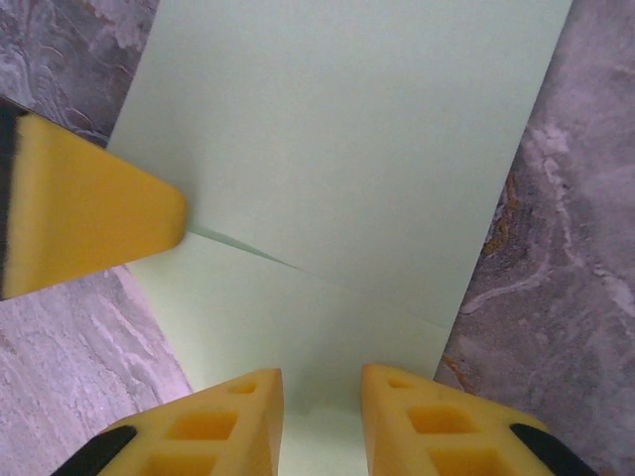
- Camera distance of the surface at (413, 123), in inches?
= 3.6
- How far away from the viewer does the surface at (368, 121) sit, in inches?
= 3.8
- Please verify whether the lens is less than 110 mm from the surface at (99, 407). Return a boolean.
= False
